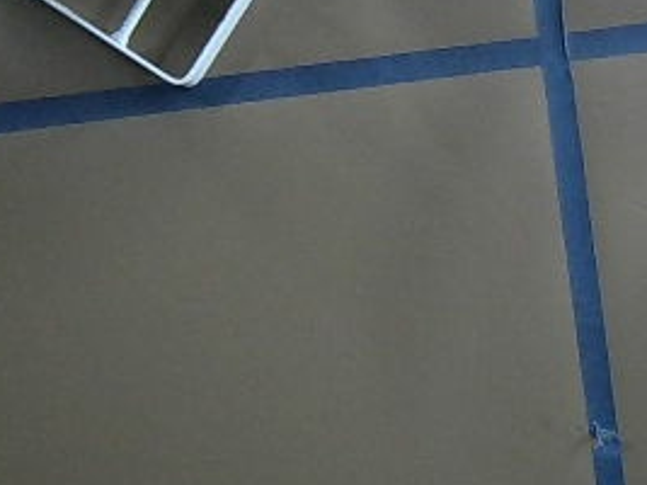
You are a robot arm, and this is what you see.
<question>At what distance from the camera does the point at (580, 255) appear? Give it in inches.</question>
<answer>about 15 inches</answer>
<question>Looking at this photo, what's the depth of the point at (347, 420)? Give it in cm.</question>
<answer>about 38 centimetres</answer>
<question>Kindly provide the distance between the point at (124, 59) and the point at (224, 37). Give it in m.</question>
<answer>about 0.03 metres</answer>
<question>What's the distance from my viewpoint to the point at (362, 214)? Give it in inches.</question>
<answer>about 15 inches</answer>
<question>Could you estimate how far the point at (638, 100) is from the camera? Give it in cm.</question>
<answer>about 37 centimetres</answer>
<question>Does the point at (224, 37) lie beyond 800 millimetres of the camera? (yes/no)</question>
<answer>no</answer>
